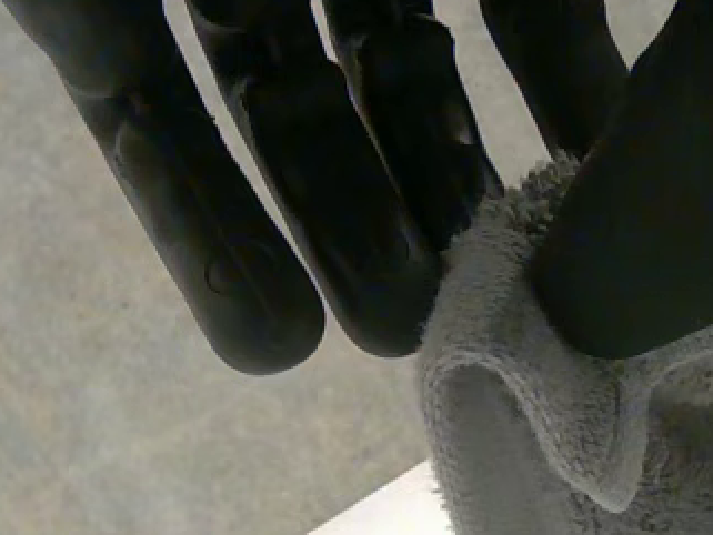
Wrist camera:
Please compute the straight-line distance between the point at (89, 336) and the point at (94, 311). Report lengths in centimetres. 1.8 cm
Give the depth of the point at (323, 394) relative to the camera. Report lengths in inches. 26.8 in
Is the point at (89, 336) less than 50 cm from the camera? no
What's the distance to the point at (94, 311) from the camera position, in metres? 0.671 m
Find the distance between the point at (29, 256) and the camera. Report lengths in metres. 0.668 m
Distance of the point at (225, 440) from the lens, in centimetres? 67.7 cm
